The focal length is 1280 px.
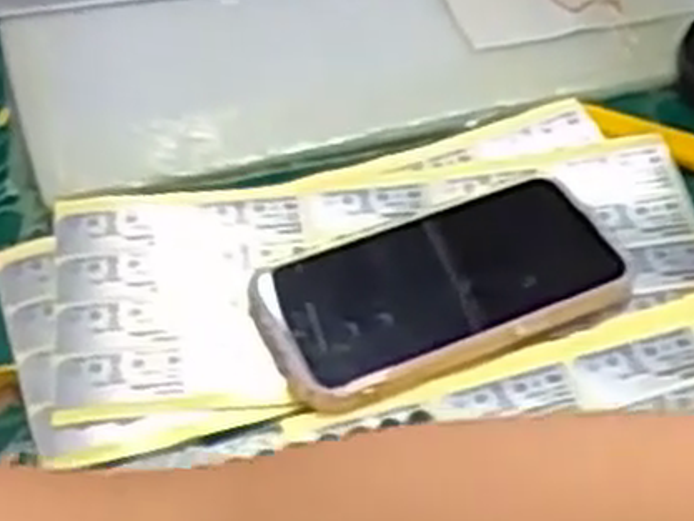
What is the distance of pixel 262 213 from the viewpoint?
56.6cm

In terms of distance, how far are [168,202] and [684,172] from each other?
0.775ft

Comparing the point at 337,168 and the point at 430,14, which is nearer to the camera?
the point at 337,168

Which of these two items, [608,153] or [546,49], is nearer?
[608,153]

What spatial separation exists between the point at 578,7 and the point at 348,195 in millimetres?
186

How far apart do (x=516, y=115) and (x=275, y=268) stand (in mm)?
146

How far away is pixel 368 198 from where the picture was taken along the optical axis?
1.886 feet

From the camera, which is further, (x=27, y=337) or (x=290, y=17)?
(x=290, y=17)

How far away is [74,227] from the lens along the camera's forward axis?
558 millimetres

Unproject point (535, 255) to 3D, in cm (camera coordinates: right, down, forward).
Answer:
(8.0, -0.2, 54.6)

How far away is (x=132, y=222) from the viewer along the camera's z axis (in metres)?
0.560

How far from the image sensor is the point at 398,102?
0.609 meters

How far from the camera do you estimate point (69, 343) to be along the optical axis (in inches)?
20.25

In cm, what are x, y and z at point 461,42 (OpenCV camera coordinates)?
(5.9, -11.1, 64.7)

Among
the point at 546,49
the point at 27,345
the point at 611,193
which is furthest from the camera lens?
the point at 546,49

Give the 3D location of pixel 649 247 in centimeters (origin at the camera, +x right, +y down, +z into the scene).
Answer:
(13.1, -0.6, 55.7)

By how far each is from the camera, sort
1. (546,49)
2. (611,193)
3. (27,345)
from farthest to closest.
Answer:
(546,49)
(611,193)
(27,345)

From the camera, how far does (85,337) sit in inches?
20.35

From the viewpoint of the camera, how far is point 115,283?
0.534 meters

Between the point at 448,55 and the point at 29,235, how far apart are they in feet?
0.736

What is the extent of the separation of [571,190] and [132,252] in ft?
0.633

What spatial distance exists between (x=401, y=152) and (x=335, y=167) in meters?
0.032

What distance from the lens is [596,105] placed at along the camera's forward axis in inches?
23.79
